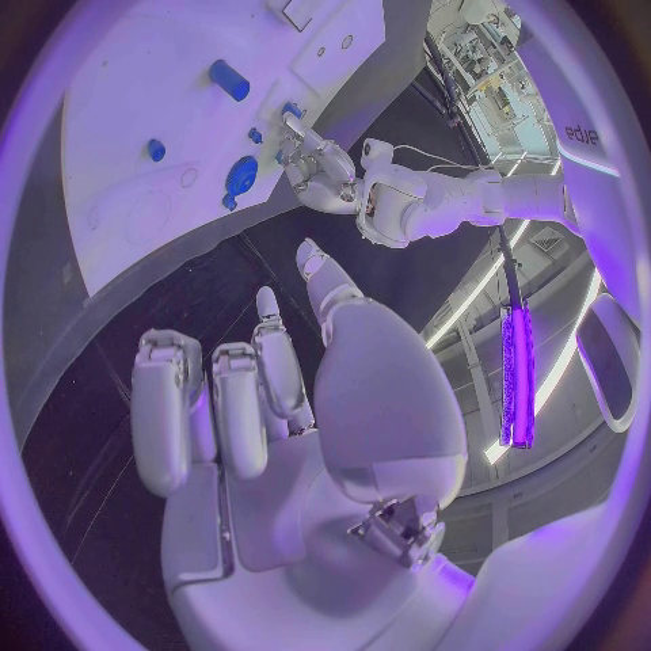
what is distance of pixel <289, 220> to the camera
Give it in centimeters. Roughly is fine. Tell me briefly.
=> The camera sees pixel <289, 220> at a depth of 92 centimeters.
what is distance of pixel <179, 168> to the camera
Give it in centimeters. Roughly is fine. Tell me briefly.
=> The camera sees pixel <179, 168> at a depth of 14 centimeters.
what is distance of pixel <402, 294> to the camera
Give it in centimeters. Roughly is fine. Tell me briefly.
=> The camera sees pixel <402, 294> at a depth of 114 centimeters.
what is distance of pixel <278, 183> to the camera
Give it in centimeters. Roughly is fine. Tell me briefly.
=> The camera sees pixel <278, 183> at a depth of 40 centimeters.
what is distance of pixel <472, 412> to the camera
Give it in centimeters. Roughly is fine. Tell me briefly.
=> The camera sees pixel <472, 412> at a depth of 201 centimeters.
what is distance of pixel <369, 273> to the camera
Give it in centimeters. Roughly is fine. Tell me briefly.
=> The camera sees pixel <369, 273> at a depth of 107 centimeters.
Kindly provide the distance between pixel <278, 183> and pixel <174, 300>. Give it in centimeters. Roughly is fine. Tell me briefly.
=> distance from pixel <278, 183> to pixel <174, 300> is roughly 61 centimeters
